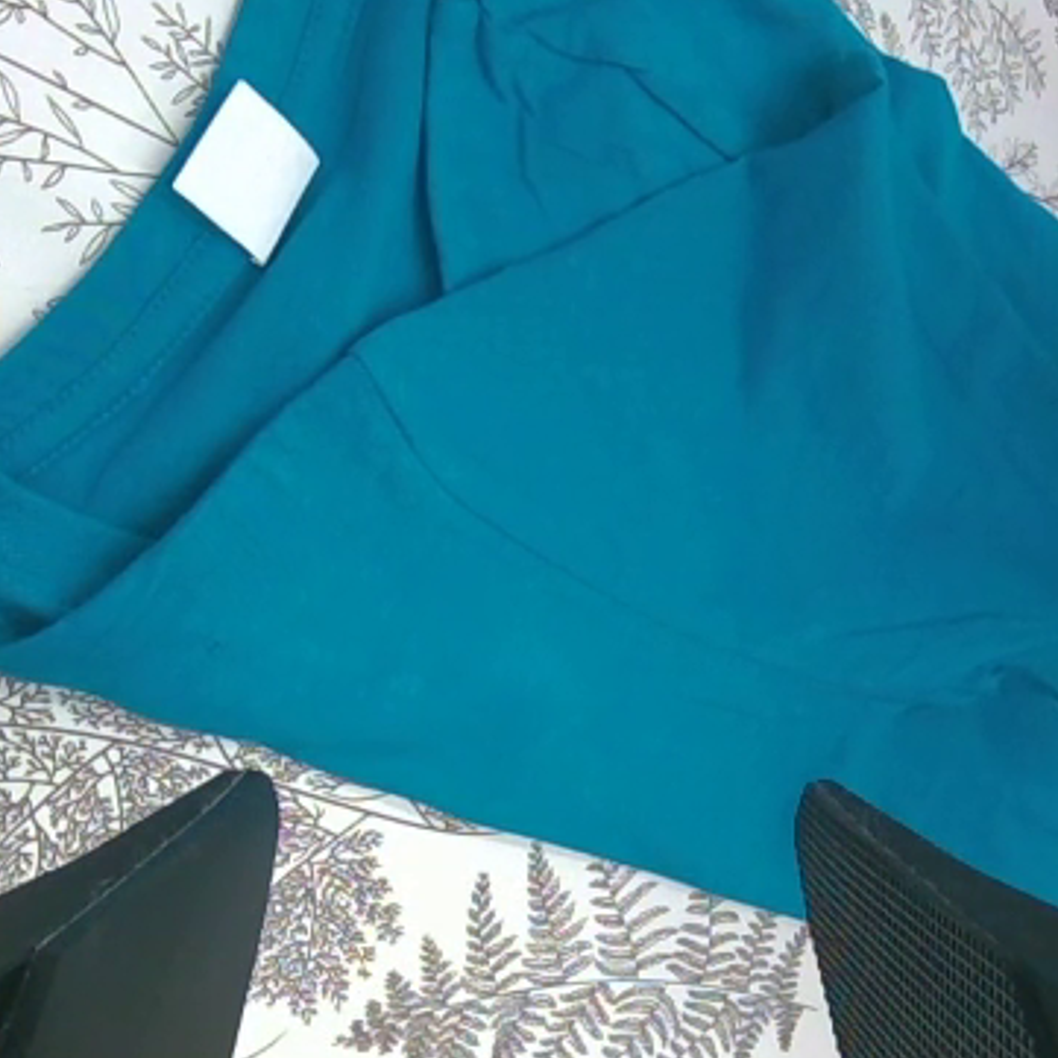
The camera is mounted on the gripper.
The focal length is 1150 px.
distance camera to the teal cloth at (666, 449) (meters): 0.291
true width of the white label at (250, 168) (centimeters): 2.2
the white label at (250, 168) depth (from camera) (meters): 0.226
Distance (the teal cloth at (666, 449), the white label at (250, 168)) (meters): 0.119
